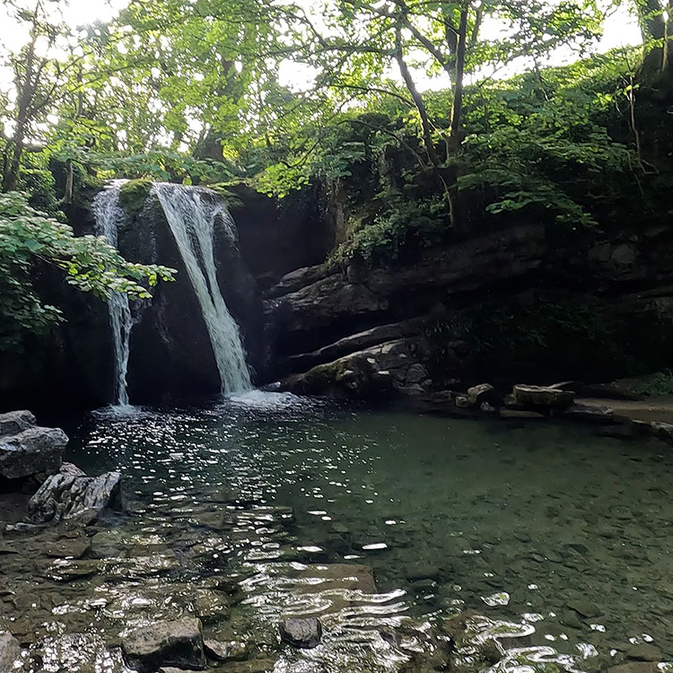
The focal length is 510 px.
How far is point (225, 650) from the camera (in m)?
3.443
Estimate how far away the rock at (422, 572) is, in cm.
454.7
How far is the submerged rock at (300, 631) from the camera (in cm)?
358.8
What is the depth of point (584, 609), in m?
3.904
